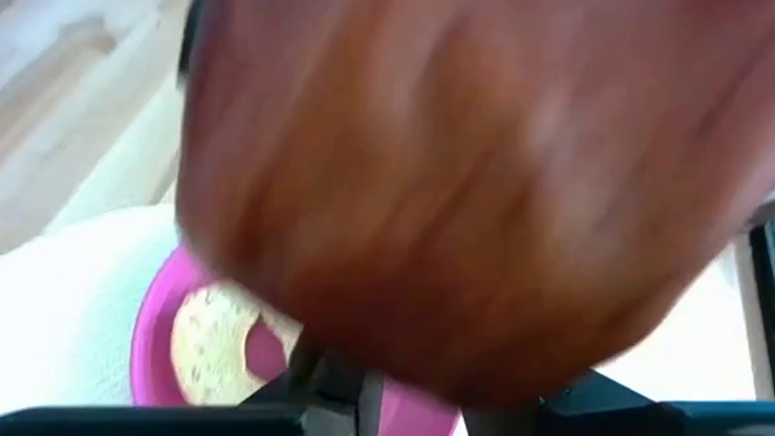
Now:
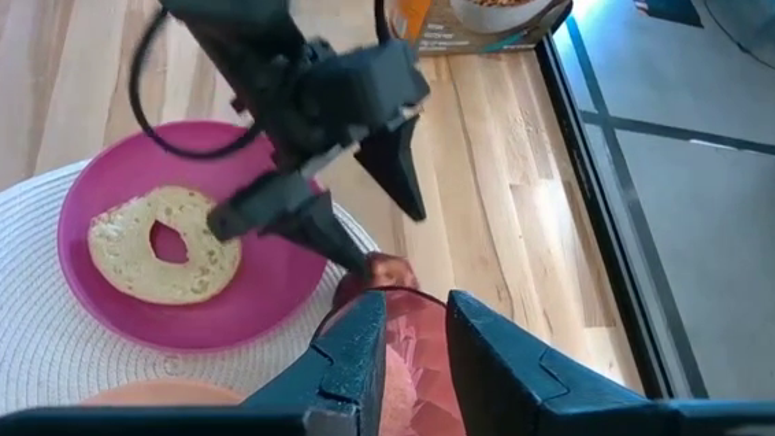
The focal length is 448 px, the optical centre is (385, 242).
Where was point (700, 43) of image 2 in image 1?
out of view
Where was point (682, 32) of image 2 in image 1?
out of view
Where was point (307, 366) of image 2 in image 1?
on the gripper
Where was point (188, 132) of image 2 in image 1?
hidden
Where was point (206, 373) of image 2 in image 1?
out of view
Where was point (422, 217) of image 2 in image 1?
out of view
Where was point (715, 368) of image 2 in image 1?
out of view
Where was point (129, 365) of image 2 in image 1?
out of view
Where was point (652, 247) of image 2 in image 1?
out of view
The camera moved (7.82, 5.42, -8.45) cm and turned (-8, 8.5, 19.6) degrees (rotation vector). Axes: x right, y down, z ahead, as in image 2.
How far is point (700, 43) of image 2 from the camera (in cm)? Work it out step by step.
Same point in image 1: out of view, so can't triangulate
Depth ≈ 250.4 cm
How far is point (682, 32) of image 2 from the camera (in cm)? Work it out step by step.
Same point in image 1: out of view, so can't triangulate
Depth ≈ 250.2 cm
